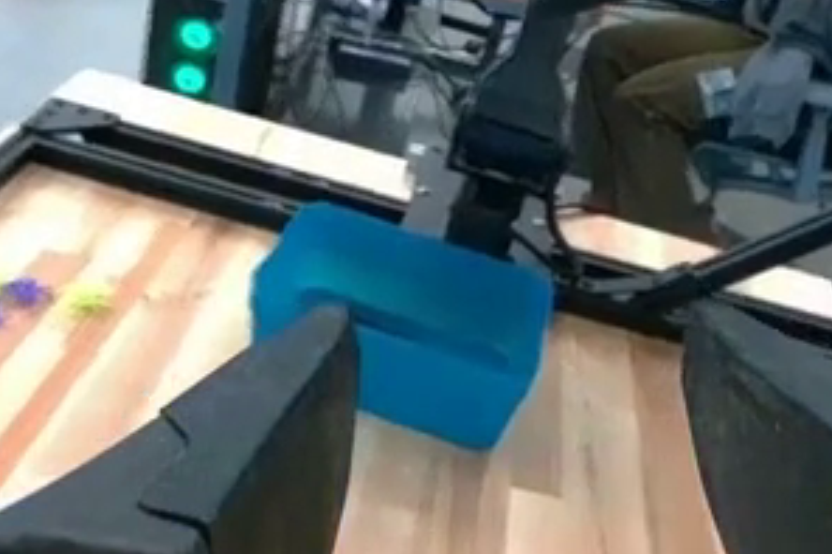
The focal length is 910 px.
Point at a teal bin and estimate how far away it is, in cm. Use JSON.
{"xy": [451, 307], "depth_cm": 64.4}
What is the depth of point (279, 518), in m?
0.072
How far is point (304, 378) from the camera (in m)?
0.081
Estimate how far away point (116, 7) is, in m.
3.249
